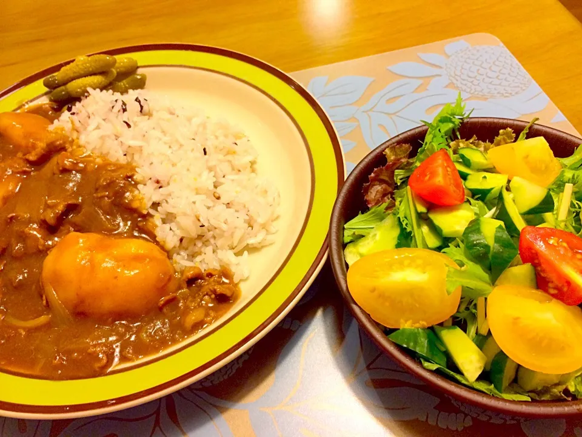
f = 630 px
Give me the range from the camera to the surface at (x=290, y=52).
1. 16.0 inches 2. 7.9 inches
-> 1
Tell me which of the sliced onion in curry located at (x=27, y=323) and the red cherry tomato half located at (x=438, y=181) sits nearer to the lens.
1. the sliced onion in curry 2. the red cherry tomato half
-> 2
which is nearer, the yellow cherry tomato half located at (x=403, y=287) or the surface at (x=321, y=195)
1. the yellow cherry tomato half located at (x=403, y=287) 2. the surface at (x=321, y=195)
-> 1
